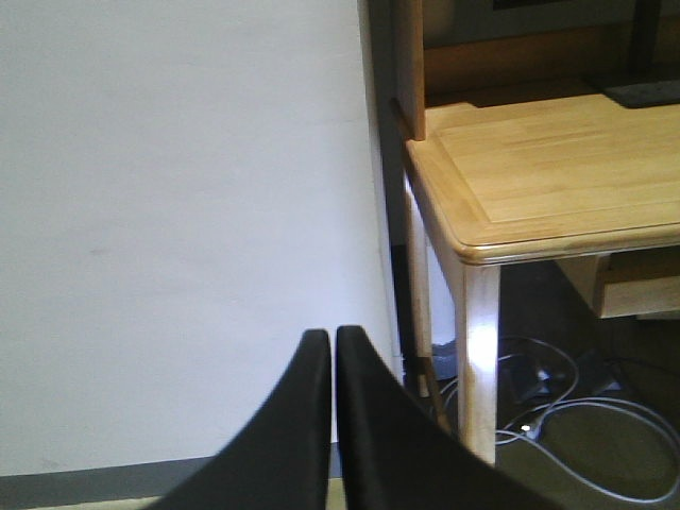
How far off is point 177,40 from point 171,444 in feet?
2.603

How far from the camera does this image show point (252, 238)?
835 mm

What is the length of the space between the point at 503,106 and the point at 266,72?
0.385 m

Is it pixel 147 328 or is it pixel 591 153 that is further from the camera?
pixel 147 328

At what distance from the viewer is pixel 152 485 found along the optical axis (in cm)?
113.2

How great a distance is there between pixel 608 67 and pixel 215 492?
1.047m

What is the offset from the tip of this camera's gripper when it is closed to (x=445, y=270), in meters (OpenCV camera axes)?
(0.132, 0.013, 0.493)

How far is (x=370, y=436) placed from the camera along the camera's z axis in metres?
0.075

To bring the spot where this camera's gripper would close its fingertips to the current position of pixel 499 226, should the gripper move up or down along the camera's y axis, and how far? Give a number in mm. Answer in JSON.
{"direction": "up", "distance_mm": 37}

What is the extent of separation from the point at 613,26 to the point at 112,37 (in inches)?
31.49

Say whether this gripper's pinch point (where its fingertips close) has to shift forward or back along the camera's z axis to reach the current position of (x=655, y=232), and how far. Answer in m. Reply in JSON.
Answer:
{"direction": "forward", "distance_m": 0.382}

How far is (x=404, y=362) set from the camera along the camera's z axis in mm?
1270

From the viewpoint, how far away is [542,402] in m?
1.270

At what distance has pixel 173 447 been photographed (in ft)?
3.537

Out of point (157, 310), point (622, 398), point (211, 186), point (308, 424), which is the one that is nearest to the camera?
point (308, 424)

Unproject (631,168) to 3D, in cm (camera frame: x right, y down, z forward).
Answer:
(34.0, -7.4, 60.6)

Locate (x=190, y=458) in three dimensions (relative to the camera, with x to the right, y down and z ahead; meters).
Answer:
(-0.295, 0.468, 1.096)

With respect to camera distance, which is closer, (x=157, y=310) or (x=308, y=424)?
(x=308, y=424)

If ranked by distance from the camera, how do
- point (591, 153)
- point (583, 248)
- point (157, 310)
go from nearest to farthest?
1. point (583, 248)
2. point (591, 153)
3. point (157, 310)

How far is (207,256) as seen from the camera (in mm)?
847

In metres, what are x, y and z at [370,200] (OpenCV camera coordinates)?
(0.058, -0.051, 0.807)

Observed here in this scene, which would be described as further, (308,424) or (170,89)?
(170,89)

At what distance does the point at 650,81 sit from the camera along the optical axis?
0.831 metres

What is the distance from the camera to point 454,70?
93.3 cm

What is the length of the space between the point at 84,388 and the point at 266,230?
0.487 metres

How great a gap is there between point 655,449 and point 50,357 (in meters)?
1.226

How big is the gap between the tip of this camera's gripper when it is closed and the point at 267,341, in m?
0.846
